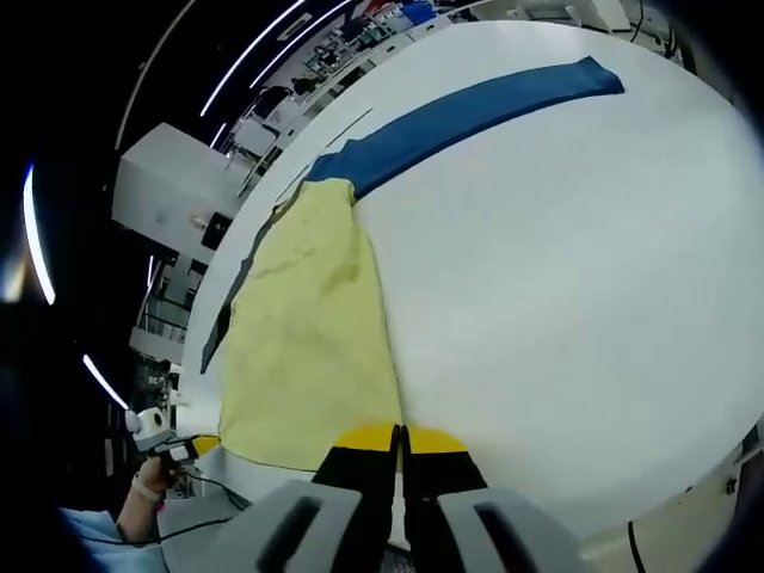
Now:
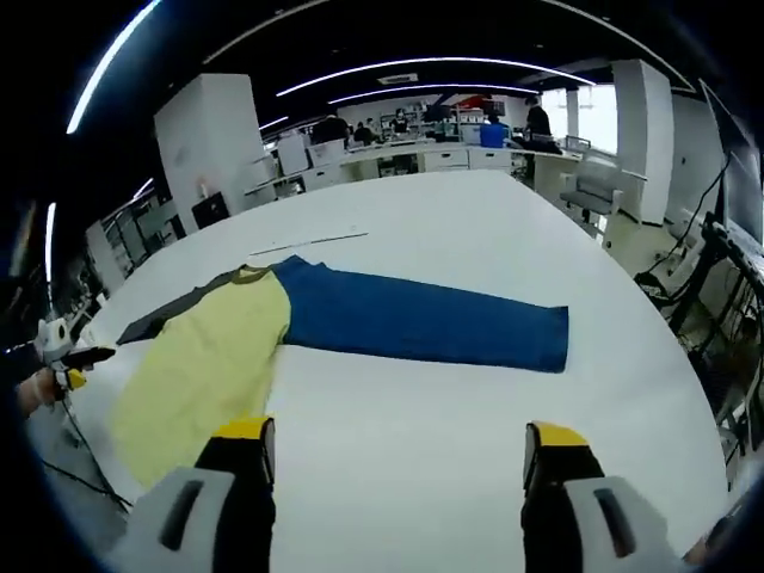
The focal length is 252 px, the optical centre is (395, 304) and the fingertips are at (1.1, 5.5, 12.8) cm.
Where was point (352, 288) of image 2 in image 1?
[390, 132]
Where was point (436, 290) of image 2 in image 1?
[467, 91]
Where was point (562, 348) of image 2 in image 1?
[611, 74]
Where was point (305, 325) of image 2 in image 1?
[367, 173]
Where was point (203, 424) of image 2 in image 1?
[323, 322]
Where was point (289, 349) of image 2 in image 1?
[365, 200]
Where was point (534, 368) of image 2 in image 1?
[597, 93]
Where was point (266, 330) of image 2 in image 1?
[333, 211]
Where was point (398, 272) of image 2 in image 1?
[424, 102]
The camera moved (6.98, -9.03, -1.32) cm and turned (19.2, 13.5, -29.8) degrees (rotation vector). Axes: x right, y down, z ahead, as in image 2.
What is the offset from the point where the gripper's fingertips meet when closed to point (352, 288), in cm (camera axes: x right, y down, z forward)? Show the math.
Match in image 1: (390, 132)
Lens distortion: too large to triangulate
Depth: about 32.8 cm
Right of the camera = (x - centre x) * depth / focal length = (352 - 395) * 32.8 / 252 = -5.6 cm
Down from the camera = (y - centre y) * depth / focal length = (288 - 304) * 32.8 / 252 = -2.1 cm
From the fingertips = (right, down, depth) - fingertips = (-5.6, -2.1, 32.8) - (1.1, 5.5, 12.8) = (-6.7, -7.6, 20.0) cm
Is that point where the fingertips would close? no
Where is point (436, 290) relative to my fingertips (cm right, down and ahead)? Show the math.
Match in image 1: (467, 91)
Lens distortion: too large to triangulate
Depth: about 30.0 cm
Right of the camera = (x - centre x) * depth / focal length = (436 - 395) * 30.0 / 252 = 4.9 cm
Down from the camera = (y - centre y) * depth / focal length = (290 - 304) * 30.0 / 252 = -1.7 cm
From the fingertips = (right, down, depth) - fingertips = (4.9, -1.7, 30.0) - (1.1, 5.5, 12.8) = (3.8, -7.2, 17.2) cm
Is that point where the fingertips would close? no
